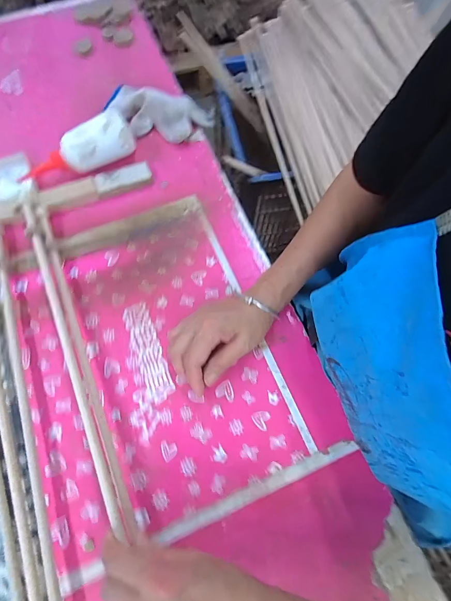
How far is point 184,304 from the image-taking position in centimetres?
44.1

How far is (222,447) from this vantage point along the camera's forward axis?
14.90 inches

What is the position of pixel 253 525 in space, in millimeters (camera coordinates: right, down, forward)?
(30, 238, 349)

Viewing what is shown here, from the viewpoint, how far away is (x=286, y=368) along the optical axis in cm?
41.3

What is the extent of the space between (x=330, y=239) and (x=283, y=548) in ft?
1.095

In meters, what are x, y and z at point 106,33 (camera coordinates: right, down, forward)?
(-0.220, -0.491, 0.609)

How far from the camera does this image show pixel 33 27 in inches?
23.68

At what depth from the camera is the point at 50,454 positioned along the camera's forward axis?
1.227 feet

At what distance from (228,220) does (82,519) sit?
406 millimetres

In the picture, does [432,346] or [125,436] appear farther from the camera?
[125,436]

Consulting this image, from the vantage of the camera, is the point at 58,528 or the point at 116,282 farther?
the point at 116,282

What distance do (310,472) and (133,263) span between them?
1.127 ft

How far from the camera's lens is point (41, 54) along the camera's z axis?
0.578m

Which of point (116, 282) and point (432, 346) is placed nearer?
point (432, 346)

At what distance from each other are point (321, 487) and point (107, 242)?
0.411 meters

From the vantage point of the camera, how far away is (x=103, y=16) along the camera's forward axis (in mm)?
617

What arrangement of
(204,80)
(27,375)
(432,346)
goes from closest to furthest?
1. (432,346)
2. (27,375)
3. (204,80)

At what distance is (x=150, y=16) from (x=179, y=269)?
1.259 meters

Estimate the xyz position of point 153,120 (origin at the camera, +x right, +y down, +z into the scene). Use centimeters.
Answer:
(-11.4, -28.7, 52.6)

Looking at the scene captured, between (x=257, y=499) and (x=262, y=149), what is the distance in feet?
3.298

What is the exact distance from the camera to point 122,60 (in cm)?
58.5

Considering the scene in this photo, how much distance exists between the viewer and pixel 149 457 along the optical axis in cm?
37.4

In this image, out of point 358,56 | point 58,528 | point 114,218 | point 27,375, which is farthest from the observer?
point 358,56
